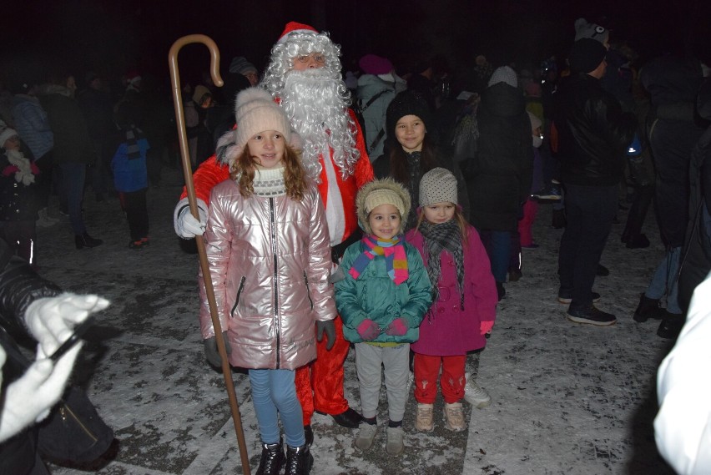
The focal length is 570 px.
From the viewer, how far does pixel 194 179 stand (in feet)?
9.63

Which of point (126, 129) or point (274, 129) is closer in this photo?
point (274, 129)

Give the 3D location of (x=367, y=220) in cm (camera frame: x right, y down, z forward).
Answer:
(7, -9, 314)

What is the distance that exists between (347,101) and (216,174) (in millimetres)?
1007

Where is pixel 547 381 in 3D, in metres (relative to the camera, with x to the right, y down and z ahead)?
(1.31, 0.98, 3.87)

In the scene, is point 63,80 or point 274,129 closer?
point 274,129

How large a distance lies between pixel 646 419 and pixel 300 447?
210 cm

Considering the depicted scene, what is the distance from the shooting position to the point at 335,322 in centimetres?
332

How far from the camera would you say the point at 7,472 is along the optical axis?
1.66 metres

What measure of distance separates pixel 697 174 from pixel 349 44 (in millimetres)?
19701

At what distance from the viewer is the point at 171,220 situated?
818 centimetres

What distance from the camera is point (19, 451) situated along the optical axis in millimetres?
1704

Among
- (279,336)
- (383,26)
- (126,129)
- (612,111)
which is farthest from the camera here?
(383,26)

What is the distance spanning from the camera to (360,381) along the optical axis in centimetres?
327

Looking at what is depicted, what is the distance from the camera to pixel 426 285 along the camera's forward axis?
10.1 ft

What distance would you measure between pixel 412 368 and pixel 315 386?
910 millimetres

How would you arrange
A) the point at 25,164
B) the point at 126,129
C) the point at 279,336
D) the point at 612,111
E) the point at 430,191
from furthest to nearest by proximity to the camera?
the point at 126,129, the point at 25,164, the point at 612,111, the point at 430,191, the point at 279,336

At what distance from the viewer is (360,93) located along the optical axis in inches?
227

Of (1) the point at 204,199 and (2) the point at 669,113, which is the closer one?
(1) the point at 204,199

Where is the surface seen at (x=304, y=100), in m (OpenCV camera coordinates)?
(-0.30, -0.79, 3.27)

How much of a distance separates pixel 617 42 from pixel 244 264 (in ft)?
23.0

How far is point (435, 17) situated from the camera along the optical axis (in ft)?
110

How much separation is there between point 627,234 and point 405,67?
18.7 meters
